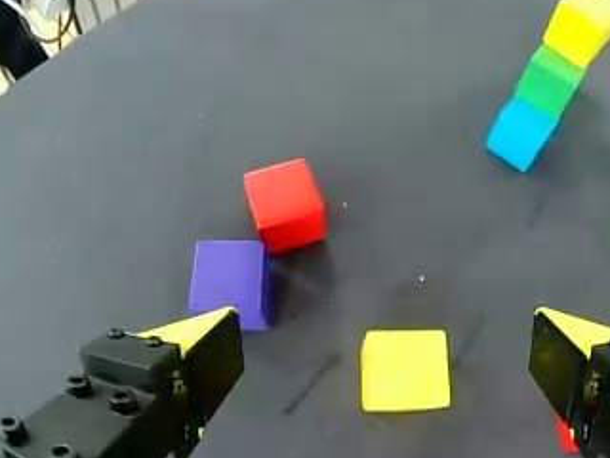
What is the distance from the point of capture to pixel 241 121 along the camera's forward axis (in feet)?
0.789

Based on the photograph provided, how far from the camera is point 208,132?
0.238m

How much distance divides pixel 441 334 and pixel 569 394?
0.070 meters

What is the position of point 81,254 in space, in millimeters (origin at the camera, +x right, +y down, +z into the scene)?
(-128, 18, 203)

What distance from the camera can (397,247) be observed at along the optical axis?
19.5 cm

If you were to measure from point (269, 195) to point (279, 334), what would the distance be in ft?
0.204

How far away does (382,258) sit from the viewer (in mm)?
193

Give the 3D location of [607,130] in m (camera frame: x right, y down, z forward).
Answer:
(0.214, -0.067, 0.223)

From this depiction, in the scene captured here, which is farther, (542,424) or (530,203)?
(530,203)

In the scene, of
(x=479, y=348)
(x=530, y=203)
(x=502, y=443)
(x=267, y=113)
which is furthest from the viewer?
(x=267, y=113)

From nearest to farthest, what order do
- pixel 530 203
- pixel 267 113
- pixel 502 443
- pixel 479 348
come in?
pixel 502 443, pixel 479 348, pixel 530 203, pixel 267 113

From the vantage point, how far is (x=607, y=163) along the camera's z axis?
0.688 ft

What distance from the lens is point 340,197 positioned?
0.693ft

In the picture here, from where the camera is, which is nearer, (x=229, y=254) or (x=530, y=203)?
(x=229, y=254)

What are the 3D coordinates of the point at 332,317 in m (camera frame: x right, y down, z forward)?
(0.011, 0.040, 0.181)

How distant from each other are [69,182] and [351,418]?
0.691 feet

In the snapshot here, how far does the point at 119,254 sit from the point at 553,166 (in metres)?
0.258

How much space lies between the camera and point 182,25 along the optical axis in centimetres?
29.7

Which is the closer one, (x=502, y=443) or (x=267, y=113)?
(x=502, y=443)

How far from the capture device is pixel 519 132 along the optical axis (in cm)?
19.5

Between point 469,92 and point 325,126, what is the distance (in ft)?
0.341

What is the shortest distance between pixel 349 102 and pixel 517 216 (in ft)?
0.407

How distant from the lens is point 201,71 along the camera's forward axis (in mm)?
266
